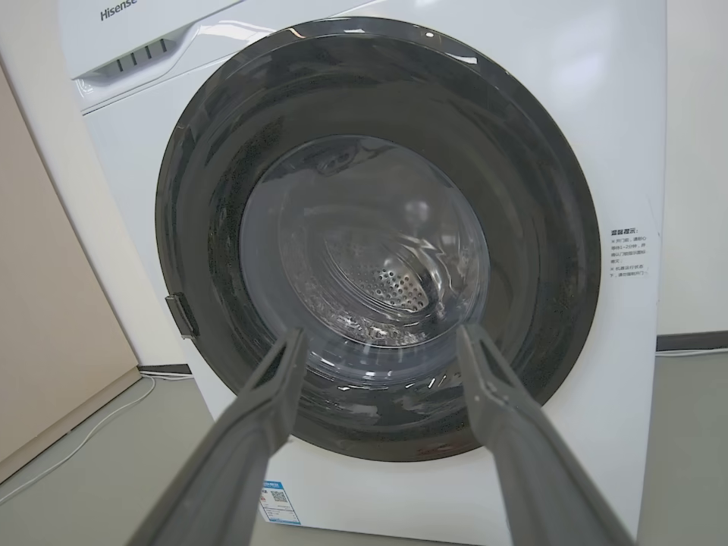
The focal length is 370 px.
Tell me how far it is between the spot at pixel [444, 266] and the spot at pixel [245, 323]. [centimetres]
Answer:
25.2 cm
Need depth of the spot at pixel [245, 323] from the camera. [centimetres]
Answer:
46.3 cm
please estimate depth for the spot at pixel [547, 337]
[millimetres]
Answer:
346 mm
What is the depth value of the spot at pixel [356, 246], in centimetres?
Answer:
43.3 cm
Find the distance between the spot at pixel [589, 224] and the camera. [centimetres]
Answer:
29.9 cm
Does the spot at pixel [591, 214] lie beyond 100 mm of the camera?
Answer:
yes
